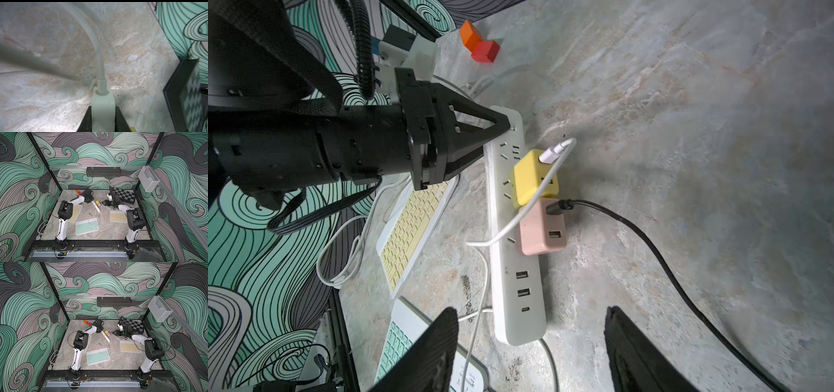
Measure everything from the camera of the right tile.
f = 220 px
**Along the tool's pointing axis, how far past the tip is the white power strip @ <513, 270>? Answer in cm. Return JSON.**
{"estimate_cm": 8.0}

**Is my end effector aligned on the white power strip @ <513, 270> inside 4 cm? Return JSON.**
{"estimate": false}

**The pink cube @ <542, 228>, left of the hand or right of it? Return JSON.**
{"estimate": "right"}

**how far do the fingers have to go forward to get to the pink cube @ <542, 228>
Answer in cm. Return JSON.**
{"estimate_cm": 8.8}

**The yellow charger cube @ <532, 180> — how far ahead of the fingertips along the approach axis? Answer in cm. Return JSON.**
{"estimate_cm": 10.9}

